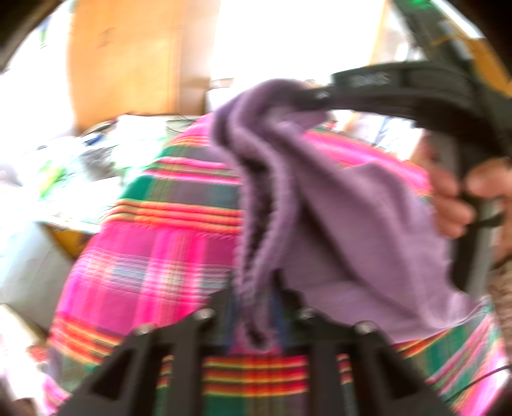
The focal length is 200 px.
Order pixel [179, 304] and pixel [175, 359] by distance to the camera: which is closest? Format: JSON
{"result": "pixel [175, 359]"}
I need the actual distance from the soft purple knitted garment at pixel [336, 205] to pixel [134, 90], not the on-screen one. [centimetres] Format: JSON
{"result_cm": 101}
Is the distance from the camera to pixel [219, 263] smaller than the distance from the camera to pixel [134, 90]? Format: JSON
{"result": true}
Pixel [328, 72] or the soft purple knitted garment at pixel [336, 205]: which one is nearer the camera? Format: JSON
{"result": "soft purple knitted garment at pixel [336, 205]"}
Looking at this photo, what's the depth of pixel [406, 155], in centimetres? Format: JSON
{"result_cm": 144}
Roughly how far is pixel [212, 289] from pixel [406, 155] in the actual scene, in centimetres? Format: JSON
{"result_cm": 216}
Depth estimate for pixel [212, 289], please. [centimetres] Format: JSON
{"result_cm": 14}
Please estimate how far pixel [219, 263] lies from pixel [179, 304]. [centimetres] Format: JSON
{"result_cm": 5}
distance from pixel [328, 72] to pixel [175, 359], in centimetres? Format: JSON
{"result_cm": 143}
